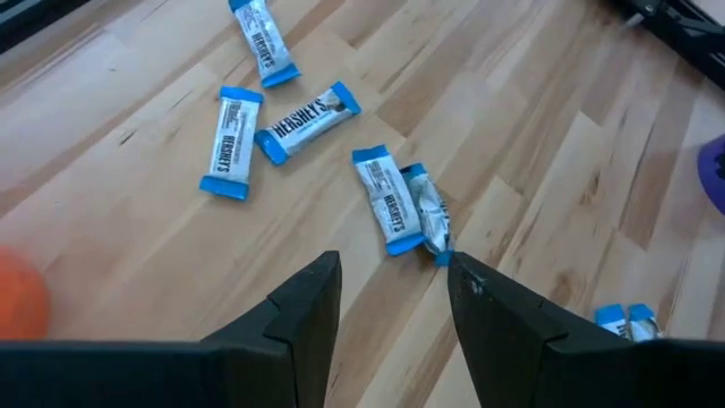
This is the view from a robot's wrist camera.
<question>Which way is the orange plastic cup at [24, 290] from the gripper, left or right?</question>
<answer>left</answer>
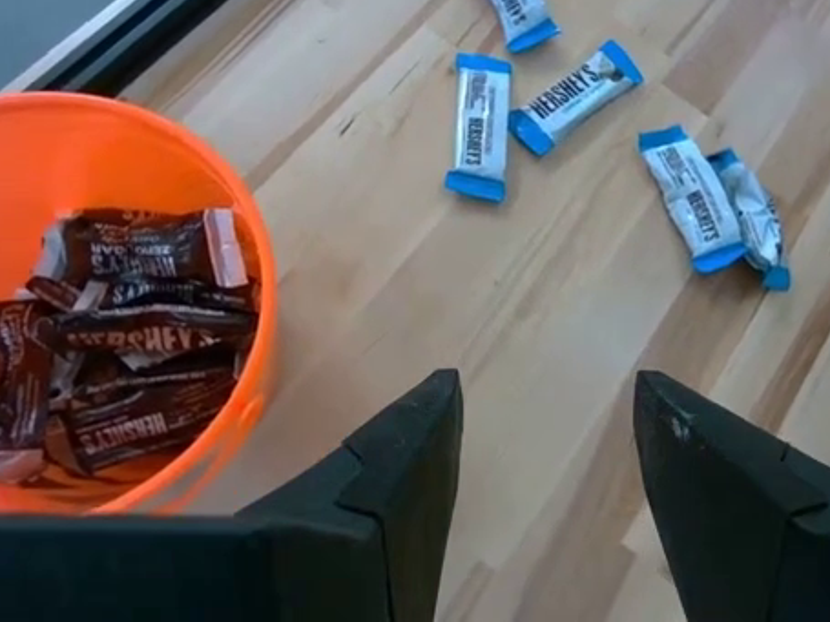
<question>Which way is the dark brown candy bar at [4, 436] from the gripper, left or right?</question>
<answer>left</answer>
